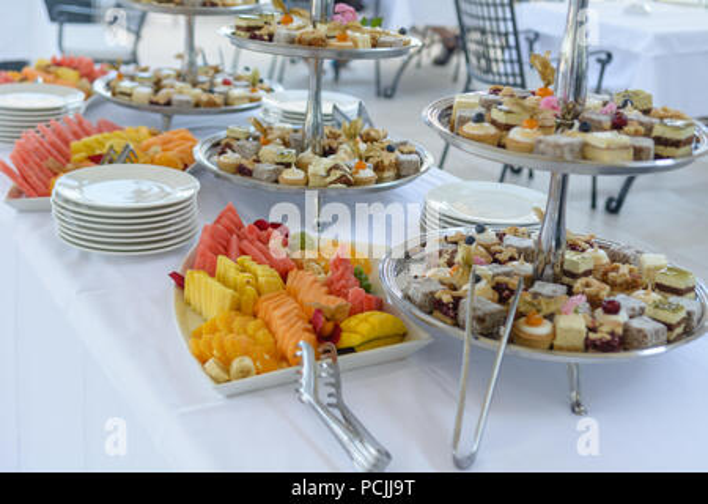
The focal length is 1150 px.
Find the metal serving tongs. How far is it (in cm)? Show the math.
Pixel: (493, 378)
Edges: (461, 468), (475, 268)
Span in pixels = sqrt((475 - 461)**2 + (468 - 268)**2) = 200 px
True span ~ 20.8 cm
Depth = focal length * true span / span in pixels = 1150 * 20.8 / 200 = 119.6 cm
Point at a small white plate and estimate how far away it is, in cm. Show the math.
Pixel: (126, 186)
Edges: (54, 188), (199, 186)
Span in pixels = sqrt((199 - 54)**2 + (188 - 186)**2) = 145 px
True span ~ 21.2 cm
Depth = focal length * true span / span in pixels = 1150 * 21.2 / 145 = 168.1 cm
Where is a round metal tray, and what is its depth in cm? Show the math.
Pixel: (238, 180)
Edges: (197, 161), (424, 174)
Span in pixels = sqrt((424 - 197)**2 + (174 - 161)**2) = 227 px
True span ~ 36.5 cm
Depth = focal length * true span / span in pixels = 1150 * 36.5 / 227 = 184.9 cm
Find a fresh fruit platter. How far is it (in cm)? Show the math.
Pixel: (280, 304)
Edges: (177, 289), (428, 339)
Span in pixels = sqrt((428 - 177)**2 + (339 - 289)**2) = 256 px
True span ~ 31.2 cm
Depth = focal length * true span / span in pixels = 1150 * 31.2 / 256 = 140.2 cm
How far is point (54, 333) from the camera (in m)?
1.53
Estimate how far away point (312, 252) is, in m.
1.53
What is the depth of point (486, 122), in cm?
136.3
